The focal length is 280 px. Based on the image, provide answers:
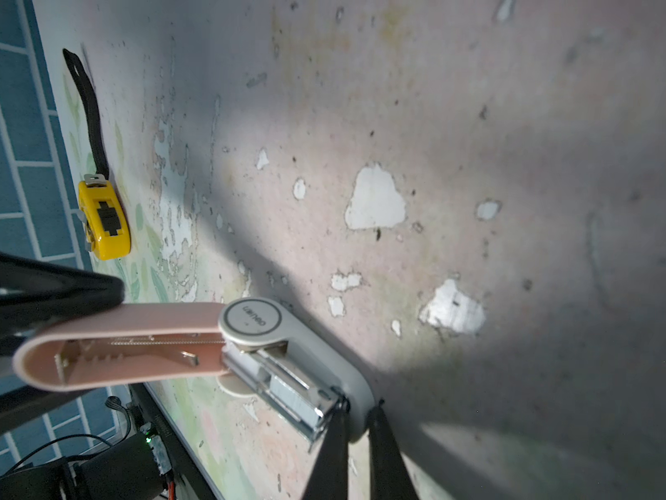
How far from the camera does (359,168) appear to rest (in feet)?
0.270

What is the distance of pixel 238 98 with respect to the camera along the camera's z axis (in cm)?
11.7

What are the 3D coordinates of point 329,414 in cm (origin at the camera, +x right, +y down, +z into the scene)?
(-0.1, 4.9, 8.8)

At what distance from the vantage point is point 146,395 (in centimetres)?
33.4

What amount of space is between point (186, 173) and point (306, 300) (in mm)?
104

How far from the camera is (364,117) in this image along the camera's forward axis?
0.079 meters

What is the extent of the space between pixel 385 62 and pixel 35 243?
1.871ft

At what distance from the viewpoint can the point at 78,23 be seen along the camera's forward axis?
0.240 meters

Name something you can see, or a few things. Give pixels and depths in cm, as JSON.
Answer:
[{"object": "staples", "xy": [294, 394], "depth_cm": 9.2}, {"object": "yellow tape measure", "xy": [106, 225], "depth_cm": 24.9}]

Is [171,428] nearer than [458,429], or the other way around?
[458,429]

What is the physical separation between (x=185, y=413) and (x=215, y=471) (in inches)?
2.15

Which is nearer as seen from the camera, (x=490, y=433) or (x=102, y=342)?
(x=490, y=433)

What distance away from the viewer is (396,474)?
0.207 ft

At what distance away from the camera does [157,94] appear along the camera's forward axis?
0.168 meters

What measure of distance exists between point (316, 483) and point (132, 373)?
7.4 cm

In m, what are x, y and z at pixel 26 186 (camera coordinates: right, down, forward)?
(-0.412, -0.080, 0.420)

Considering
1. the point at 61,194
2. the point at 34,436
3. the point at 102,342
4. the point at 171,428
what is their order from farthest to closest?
the point at 34,436
the point at 61,194
the point at 171,428
the point at 102,342

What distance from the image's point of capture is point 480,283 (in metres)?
0.064
